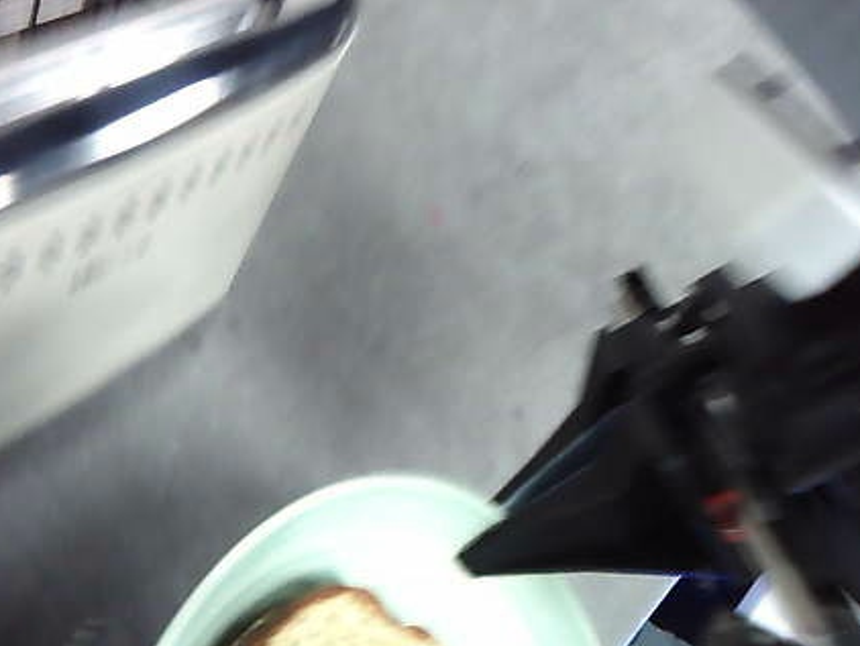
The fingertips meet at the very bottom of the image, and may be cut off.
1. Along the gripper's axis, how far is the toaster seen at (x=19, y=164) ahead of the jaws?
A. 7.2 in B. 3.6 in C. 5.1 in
C.
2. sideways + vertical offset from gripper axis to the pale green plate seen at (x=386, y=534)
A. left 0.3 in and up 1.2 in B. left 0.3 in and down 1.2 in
B.
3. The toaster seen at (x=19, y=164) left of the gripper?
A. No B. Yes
B.
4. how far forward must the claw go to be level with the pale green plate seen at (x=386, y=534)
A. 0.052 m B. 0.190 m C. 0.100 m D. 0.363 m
C.
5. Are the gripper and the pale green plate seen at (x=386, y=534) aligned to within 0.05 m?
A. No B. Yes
B.
